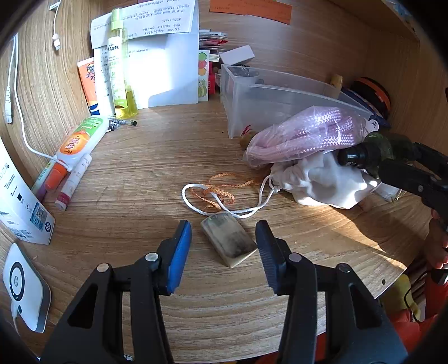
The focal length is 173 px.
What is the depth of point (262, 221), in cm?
11.2
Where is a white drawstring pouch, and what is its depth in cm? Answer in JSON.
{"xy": [322, 182], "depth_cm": 11.1}
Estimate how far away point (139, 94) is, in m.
0.274
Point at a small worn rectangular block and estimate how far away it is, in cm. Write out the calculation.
Location: (228, 242)
Edges: (213, 247), (242, 226)
Size in the image = sqrt((242 - 213)**2 + (247 - 226)**2) = 36 px
True size ~ 2.5 cm
Distance from the camera = focal length * true size / size in the image = 173 * 2.5 / 36 = 12.0 cm
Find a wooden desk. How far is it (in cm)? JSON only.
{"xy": [140, 182], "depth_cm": 16.2}
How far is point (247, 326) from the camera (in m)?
0.081
